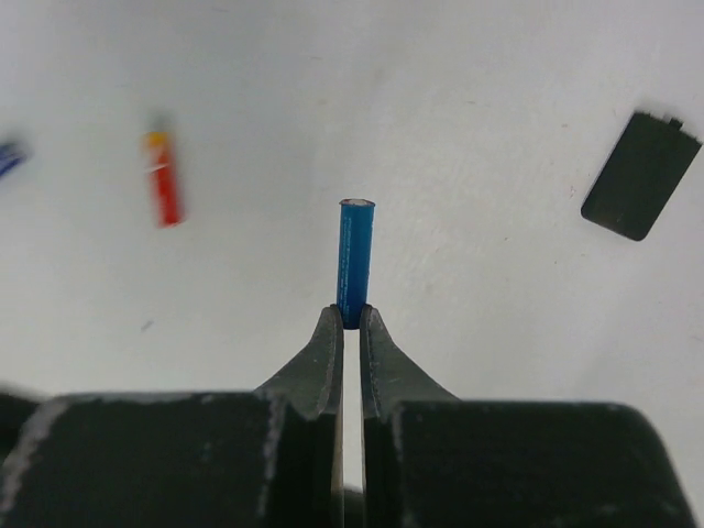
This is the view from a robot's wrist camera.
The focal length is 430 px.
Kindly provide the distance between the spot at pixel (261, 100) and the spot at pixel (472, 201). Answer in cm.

11.5

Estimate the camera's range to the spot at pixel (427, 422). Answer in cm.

3.2

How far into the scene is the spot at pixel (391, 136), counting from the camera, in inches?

8.2

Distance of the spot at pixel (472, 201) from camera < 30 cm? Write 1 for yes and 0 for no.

1

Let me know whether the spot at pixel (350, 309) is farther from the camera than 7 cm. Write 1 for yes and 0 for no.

1

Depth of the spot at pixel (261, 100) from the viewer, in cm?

20.1

